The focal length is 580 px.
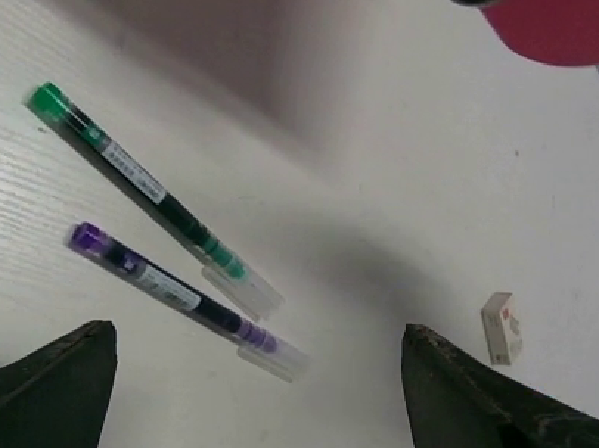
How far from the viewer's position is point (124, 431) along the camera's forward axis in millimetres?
219

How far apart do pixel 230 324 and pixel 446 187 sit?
234 mm

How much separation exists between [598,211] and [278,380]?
0.61 m

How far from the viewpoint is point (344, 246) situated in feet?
1.09

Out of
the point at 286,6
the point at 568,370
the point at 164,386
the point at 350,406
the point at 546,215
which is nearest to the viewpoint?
the point at 164,386

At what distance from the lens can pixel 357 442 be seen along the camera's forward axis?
1.102 ft

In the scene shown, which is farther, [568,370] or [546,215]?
[568,370]

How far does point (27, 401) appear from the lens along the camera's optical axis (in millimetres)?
95

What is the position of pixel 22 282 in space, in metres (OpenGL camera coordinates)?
(-0.094, -0.020, -0.192)

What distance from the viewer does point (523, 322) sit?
539 mm

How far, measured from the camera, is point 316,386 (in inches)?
12.14

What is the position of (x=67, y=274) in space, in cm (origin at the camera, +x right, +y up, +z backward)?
(-8.4, -1.8, -20.5)

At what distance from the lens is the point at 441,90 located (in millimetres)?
430

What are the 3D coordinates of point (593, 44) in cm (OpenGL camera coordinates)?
(10.1, 6.1, -20.7)

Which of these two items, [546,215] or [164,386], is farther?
[546,215]

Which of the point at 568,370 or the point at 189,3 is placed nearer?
the point at 189,3

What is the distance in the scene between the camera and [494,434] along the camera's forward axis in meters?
0.08

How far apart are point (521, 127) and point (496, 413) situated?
1.669ft

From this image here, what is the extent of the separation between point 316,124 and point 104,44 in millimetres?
127

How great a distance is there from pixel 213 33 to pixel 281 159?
6.8cm

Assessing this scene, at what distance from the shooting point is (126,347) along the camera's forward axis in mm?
222

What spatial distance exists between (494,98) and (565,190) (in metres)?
0.20

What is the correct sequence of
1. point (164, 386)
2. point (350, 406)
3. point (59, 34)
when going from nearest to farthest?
1. point (59, 34)
2. point (164, 386)
3. point (350, 406)
